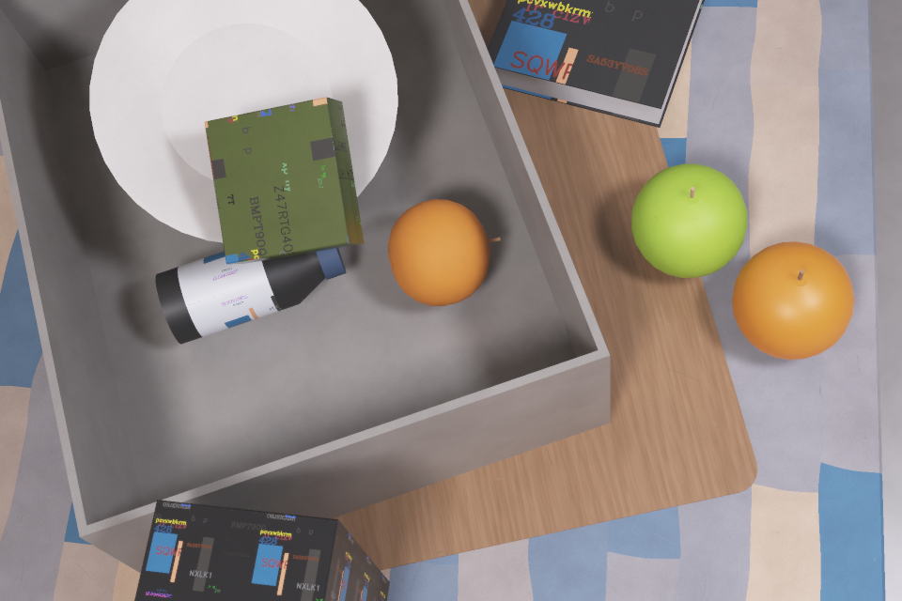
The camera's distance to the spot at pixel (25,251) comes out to 763 millimetres.
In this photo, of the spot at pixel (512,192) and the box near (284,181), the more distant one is the spot at pixel (512,192).
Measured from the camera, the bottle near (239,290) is 819 millimetres away.
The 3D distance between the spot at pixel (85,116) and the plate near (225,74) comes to 171 millimetres.
